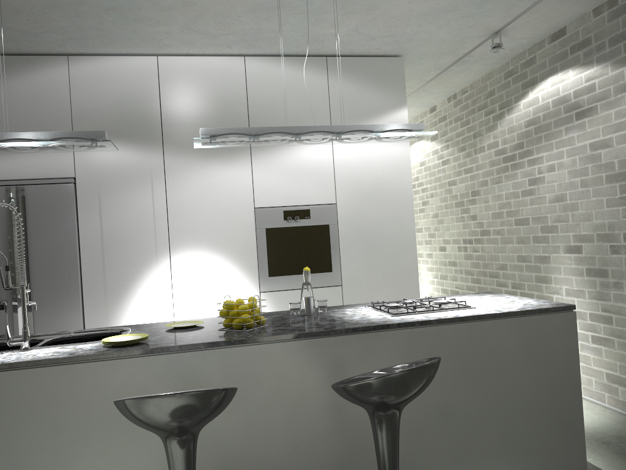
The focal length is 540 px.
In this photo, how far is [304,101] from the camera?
4.59 meters

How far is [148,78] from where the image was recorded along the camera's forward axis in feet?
14.2

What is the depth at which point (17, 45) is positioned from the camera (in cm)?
400

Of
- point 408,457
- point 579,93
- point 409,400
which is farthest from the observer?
point 579,93

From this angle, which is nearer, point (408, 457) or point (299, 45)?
point (408, 457)

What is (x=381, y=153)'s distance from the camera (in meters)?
4.72

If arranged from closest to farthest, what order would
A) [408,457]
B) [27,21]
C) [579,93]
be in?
[408,457] < [27,21] < [579,93]

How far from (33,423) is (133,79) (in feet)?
9.33

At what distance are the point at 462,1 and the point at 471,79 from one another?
2.07 meters

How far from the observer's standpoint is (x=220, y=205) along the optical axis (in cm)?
443

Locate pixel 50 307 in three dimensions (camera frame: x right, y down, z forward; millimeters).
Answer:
(-1992, 549, 4112)

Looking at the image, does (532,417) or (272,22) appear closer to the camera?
(532,417)

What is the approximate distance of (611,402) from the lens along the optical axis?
13.4 ft

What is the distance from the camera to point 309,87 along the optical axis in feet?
15.1

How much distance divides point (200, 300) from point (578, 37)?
361 centimetres

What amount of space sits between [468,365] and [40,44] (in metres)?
3.71

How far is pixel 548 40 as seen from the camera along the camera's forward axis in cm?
455

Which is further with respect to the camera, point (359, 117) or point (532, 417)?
point (359, 117)

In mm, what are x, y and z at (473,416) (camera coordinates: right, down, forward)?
(825, 932, 2788)

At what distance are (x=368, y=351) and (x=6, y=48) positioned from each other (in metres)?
3.50

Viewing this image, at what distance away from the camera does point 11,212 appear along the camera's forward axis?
4.05 metres

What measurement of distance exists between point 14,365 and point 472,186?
4.83 meters

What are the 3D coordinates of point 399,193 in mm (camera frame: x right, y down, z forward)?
(757, -367, 4746)
